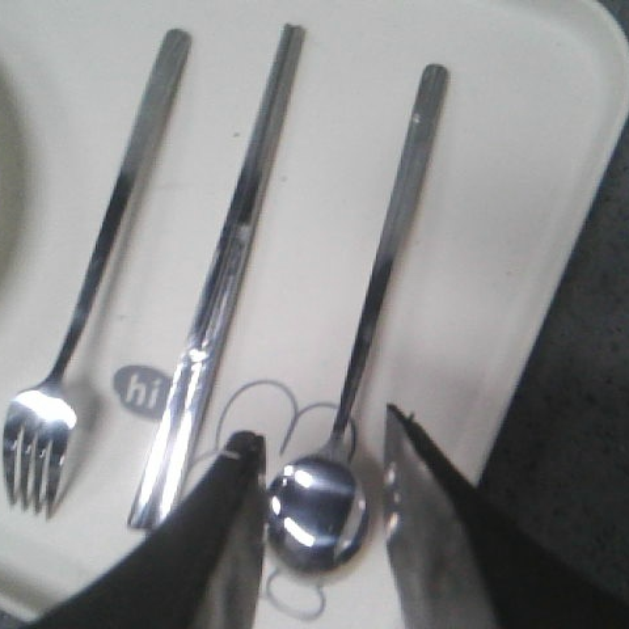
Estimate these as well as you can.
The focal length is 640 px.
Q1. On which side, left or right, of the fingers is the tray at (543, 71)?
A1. Right, no doubt.

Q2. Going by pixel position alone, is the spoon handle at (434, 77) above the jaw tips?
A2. Yes.

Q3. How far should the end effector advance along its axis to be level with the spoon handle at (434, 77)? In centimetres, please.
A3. Approx. 14.4 centimetres.

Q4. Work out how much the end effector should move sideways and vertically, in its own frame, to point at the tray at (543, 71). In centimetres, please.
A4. You'd move 7.5 centimetres right and 6.6 centimetres up.

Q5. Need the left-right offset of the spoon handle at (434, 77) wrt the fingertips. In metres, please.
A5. Looks like 0.038 metres right.

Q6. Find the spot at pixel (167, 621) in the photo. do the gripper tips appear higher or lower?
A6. The gripper tips are higher in the photo.

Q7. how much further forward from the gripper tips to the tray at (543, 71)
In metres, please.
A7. 0.141 metres ahead.

